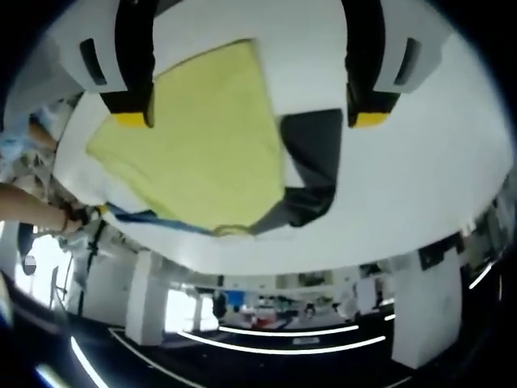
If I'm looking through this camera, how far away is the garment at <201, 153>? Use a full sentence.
From the viewpoint of this photo, the garment at <201, 153> is 25.4 centimetres away.
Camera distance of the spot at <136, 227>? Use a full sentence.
From the lens, the spot at <136, 227> is about 55.4 centimetres away.
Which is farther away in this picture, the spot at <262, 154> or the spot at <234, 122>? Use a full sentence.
Of the spot at <262, 154> and the spot at <234, 122>, the camera is farther from the spot at <262, 154>.
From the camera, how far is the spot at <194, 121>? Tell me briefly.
The depth at the spot at <194, 121> is 20.8 centimetres.
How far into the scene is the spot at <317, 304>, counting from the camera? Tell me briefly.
The depth of the spot at <317, 304> is 470.3 centimetres.
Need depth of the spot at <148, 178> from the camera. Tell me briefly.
The spot at <148, 178> is at a depth of 30.9 centimetres.
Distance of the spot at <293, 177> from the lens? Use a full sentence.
The range from the camera to the spot at <293, 177> is 29.4 centimetres.
